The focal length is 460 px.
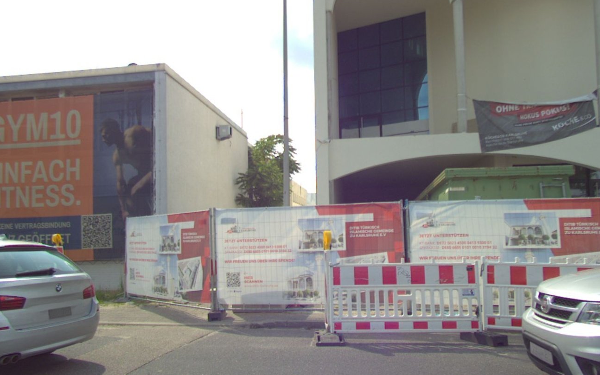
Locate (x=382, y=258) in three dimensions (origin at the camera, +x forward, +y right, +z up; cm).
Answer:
(799, 142, -120)

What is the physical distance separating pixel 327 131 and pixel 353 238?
7817 millimetres

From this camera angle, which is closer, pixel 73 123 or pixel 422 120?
pixel 73 123

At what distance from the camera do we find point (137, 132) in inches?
652

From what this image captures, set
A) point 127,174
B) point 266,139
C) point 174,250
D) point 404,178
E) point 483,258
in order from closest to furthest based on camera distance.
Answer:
point 483,258 → point 174,250 → point 127,174 → point 404,178 → point 266,139

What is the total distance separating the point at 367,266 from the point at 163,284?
14.2 ft

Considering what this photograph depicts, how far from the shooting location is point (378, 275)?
653 cm

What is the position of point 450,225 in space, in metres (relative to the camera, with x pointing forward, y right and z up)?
(7.89, 2.54, -0.63)

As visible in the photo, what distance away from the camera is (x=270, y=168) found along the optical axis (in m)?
24.8

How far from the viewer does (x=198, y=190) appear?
62.6ft

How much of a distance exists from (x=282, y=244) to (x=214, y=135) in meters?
14.1

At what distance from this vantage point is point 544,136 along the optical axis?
1477 cm

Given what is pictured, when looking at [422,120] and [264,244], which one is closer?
[264,244]

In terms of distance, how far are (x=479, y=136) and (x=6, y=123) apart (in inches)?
671

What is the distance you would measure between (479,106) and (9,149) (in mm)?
16898

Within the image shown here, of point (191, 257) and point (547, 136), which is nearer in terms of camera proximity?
point (191, 257)

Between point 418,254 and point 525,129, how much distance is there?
953 centimetres

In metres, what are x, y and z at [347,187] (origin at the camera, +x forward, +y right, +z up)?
(26.62, 2.73, 0.00)

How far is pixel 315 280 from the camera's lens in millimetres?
8144

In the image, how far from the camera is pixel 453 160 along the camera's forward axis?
17.7 metres

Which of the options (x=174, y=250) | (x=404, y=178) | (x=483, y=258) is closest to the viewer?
(x=483, y=258)

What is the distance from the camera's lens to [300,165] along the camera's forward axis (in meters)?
29.4

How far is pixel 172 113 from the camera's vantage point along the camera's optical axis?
55.0 feet
